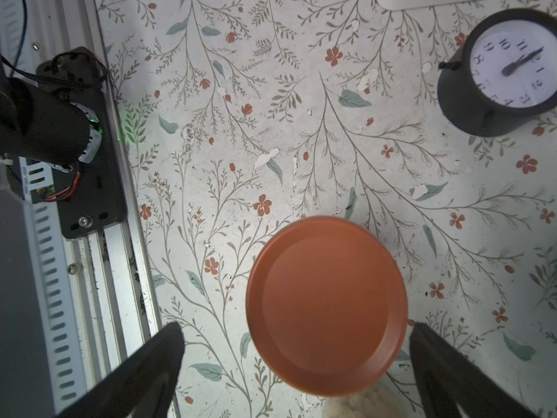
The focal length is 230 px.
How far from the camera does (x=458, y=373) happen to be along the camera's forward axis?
0.066m

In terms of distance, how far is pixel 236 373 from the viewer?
23.3 centimetres

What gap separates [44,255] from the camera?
0.286 m

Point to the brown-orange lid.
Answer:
[326, 304]

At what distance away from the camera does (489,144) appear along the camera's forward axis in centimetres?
20.4

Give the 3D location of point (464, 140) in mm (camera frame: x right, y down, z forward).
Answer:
(179, -61, 208)

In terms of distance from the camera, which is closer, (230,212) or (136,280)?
(230,212)

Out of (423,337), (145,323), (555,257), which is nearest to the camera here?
(423,337)

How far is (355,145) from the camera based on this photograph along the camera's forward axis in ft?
0.749

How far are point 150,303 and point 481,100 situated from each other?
1.156 feet

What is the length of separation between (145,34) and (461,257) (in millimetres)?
409

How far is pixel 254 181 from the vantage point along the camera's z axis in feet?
0.803

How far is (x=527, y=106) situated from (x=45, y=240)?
48.4 cm

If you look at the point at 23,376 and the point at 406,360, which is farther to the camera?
the point at 23,376

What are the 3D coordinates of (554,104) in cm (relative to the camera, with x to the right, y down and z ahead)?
(21.5, -7.6, 16.3)

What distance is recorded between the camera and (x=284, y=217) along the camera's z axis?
0.236 metres

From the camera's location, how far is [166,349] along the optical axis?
0.292ft

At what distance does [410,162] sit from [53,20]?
0.456 metres
